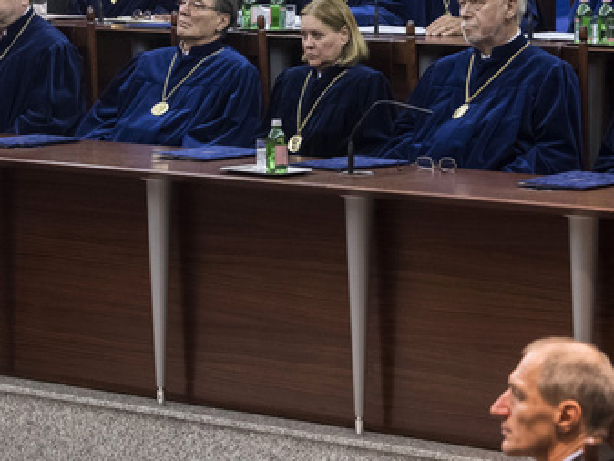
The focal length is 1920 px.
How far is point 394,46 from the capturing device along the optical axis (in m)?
7.13

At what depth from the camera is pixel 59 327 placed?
6.08 metres

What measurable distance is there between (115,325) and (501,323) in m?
1.37

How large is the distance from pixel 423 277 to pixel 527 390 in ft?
7.43

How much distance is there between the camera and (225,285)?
5.72 m

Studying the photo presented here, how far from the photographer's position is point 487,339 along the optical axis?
517 cm

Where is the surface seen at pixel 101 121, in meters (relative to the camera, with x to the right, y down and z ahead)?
(-0.79, -0.42, 7.41)

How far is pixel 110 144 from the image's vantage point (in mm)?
6377

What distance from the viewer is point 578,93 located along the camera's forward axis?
6.14 meters

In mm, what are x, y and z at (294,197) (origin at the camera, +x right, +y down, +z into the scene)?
(-37, -94, 5530)

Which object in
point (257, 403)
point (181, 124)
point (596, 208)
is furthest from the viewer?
point (181, 124)

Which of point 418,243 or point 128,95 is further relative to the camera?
point 128,95

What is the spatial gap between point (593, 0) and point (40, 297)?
10.5 ft

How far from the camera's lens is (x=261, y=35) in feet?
24.4

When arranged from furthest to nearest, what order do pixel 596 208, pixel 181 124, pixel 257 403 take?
pixel 181 124, pixel 257 403, pixel 596 208

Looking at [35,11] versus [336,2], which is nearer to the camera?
[336,2]

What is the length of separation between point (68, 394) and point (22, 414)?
0.54 ft

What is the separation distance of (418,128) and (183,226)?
1052 mm

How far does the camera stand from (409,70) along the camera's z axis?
699 cm

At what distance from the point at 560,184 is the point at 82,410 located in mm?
1655

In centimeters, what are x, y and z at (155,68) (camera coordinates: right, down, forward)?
(-57, -61, 728)

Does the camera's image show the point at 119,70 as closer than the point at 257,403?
No

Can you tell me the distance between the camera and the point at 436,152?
6.28 meters
